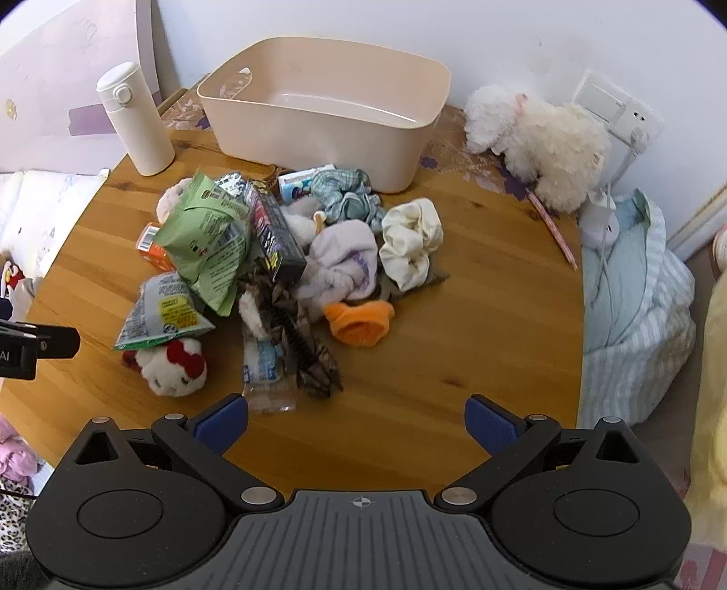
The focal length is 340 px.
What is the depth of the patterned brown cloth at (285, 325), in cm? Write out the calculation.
Real size ≈ 12.8 cm
Edges: (251, 271), (329, 396)
Size in the image = √((329 − 251)² + (396 − 271)²) = 147 px
Distance = focal length × real size ÷ size in the image = 340 × 12.8 ÷ 147 = 29.6 cm
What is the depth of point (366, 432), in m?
0.30
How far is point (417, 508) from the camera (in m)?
0.06
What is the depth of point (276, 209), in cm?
30.9
